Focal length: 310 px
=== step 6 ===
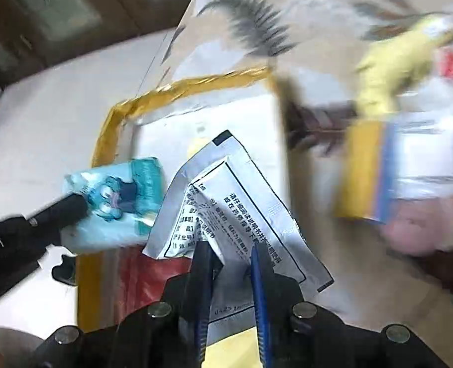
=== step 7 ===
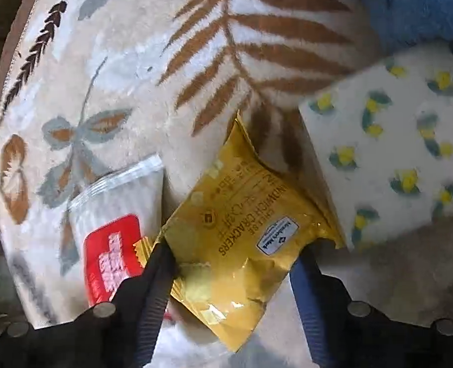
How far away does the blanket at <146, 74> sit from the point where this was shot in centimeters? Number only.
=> 18.1
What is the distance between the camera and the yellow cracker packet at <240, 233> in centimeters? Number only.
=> 11.1
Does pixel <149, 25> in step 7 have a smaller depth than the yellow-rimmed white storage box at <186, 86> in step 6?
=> Yep.
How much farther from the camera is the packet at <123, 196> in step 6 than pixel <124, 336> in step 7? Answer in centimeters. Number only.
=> 14.4
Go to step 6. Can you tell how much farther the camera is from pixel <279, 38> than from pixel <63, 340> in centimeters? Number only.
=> 25.9
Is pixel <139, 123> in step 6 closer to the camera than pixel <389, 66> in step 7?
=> Nope.
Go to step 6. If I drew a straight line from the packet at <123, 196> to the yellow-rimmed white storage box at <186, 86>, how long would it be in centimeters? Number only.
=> 13.7
